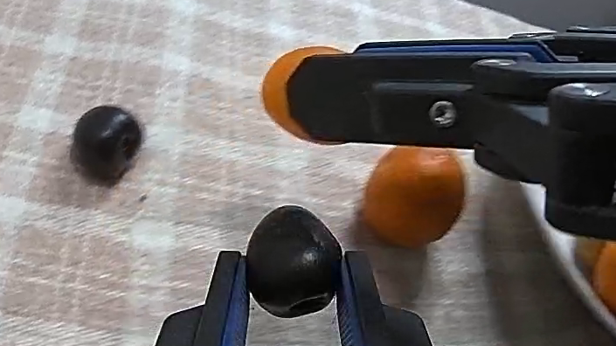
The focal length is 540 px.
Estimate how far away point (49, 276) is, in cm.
14.2
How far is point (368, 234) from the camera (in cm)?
19.4
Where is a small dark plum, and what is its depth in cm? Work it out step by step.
Pixel: (293, 259)
Edges: (293, 205), (293, 317)
Span in the image = 317 - 205 = 112 px
Real span ~ 2.6 cm
Distance = focal length * real span / span in the image = 540 * 2.6 / 112 = 12.5 cm
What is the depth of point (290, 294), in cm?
11.3
